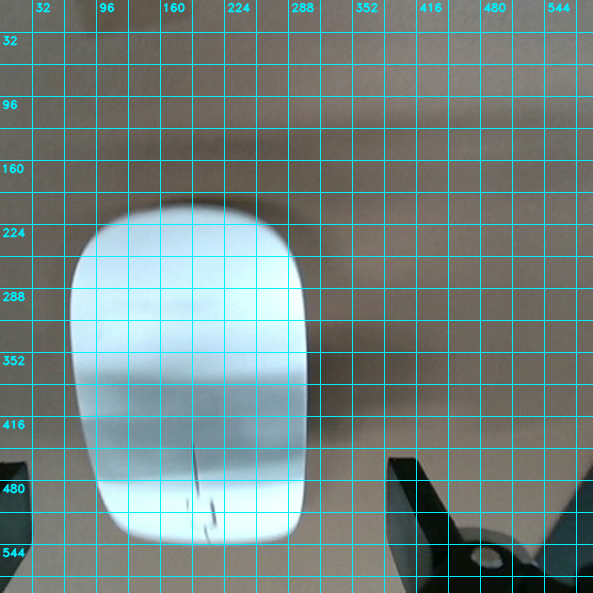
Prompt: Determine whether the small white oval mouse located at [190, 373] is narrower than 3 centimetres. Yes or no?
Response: No.

